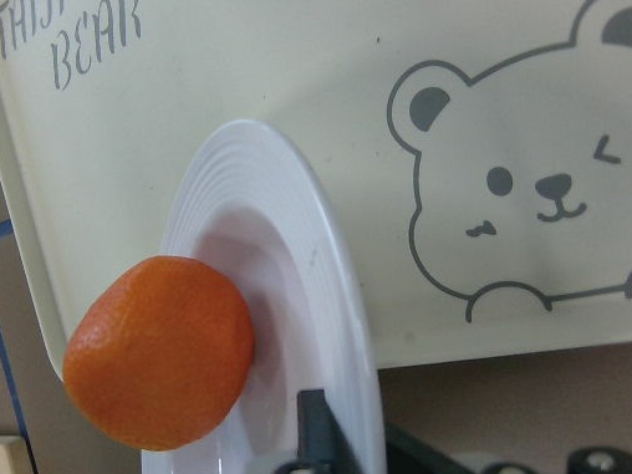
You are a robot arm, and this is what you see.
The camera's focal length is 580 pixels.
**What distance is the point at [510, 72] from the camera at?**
~0.203 m

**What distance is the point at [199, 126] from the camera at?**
~0.280 m

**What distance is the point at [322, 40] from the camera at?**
~0.238 m

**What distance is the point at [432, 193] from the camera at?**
~0.225 m

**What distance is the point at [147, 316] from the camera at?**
~0.192 m

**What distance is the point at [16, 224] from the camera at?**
~0.357 m

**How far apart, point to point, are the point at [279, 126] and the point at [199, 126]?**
~0.047 m

